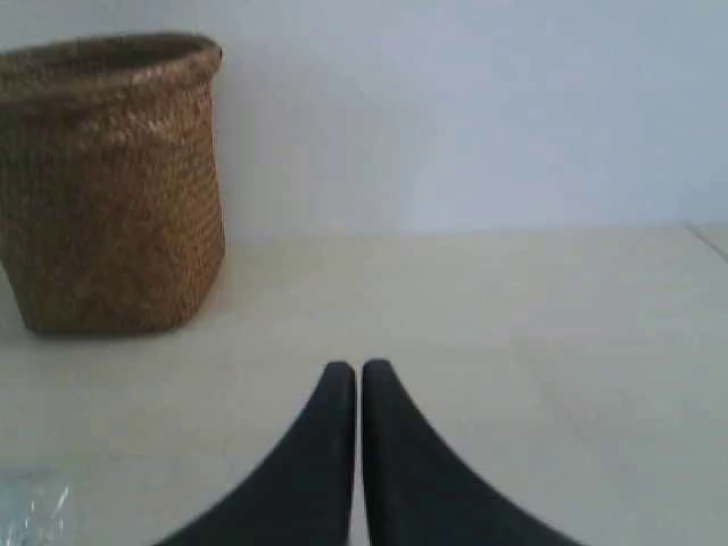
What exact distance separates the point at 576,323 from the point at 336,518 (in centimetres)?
48.4

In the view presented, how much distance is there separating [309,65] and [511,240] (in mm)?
305

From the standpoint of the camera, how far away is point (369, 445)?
3.56 inches

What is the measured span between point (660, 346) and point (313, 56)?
0.42m

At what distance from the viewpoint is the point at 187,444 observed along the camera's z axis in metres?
0.40

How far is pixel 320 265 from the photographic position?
63.7 centimetres

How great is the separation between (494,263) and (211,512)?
0.58 metres

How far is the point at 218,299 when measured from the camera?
0.58 m

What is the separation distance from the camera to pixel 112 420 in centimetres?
42.6

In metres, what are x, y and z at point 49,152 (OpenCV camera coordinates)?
(-0.227, -0.068, 0.412)

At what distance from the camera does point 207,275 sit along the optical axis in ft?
1.84

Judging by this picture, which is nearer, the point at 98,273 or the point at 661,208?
the point at 98,273

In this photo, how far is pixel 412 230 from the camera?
0.69 metres

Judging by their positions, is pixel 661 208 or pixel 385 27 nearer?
pixel 385 27

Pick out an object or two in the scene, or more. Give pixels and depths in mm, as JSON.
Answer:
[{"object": "basket", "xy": [107, 182], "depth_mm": 438}]

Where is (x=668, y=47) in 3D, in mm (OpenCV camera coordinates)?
(317, -207, 587)

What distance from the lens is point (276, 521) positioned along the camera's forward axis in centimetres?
6.3
